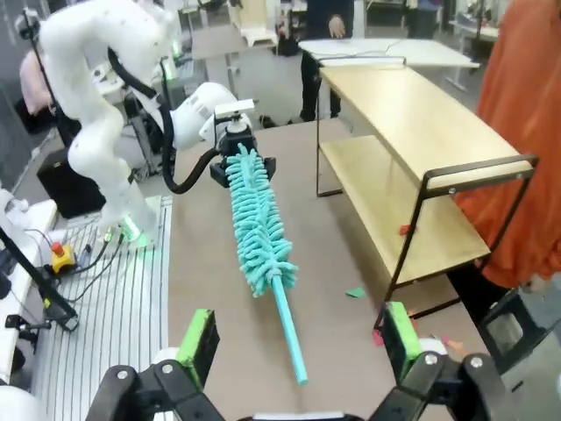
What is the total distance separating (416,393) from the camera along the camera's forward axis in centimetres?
7.7

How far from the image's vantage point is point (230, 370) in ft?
1.707

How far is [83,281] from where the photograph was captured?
0.853 meters

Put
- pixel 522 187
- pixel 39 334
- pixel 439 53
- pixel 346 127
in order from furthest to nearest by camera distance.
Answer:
pixel 439 53, pixel 346 127, pixel 39 334, pixel 522 187

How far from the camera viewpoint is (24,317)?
2.264 feet

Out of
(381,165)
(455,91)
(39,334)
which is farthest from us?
(455,91)

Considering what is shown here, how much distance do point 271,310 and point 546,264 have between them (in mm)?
678

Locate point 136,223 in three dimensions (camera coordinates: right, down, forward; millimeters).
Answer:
(-453, 18, 932)

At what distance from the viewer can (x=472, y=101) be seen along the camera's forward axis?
9.821ft

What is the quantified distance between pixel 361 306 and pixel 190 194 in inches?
22.07

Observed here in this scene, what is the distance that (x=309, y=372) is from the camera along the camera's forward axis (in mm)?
507

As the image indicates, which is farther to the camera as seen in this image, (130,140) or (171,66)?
(130,140)

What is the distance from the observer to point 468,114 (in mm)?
440

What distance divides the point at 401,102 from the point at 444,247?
0.250 meters

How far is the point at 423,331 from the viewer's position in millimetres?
535

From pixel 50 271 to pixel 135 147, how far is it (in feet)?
5.599

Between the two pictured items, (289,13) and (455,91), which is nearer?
(289,13)

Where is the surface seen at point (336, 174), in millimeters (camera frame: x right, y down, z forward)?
(115, -86, 628)

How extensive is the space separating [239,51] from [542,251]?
2.013m

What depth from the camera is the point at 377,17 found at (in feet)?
9.510

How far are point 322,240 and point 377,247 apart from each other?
23.7 centimetres

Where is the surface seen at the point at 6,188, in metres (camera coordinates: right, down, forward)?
(-3.007, -0.325, 2.539)

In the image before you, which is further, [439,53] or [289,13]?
[289,13]
